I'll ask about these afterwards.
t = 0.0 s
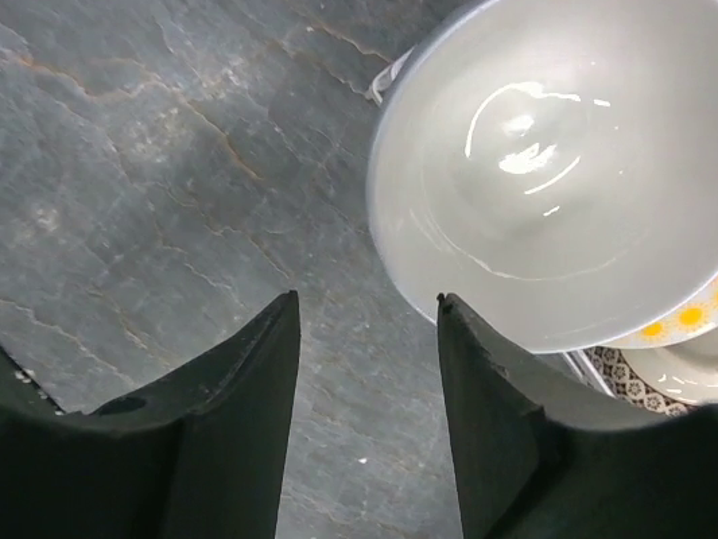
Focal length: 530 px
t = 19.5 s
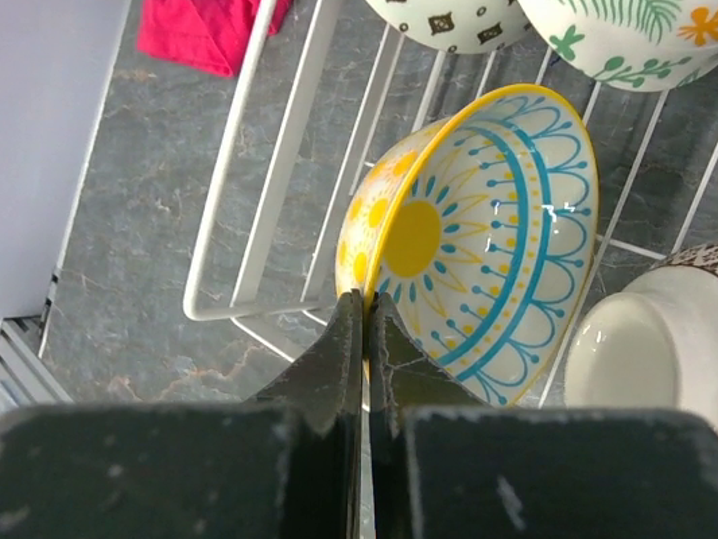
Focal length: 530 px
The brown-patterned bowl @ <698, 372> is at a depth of 0.121 m.
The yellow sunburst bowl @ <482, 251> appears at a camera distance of 0.217 m.
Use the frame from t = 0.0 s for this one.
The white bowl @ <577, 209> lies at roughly 0.180 m from the camera.
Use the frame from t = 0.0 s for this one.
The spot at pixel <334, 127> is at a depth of 0.306 m.
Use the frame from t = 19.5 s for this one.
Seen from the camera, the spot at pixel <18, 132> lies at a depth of 0.542 m.
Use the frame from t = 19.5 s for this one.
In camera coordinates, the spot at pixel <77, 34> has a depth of 0.543 m.
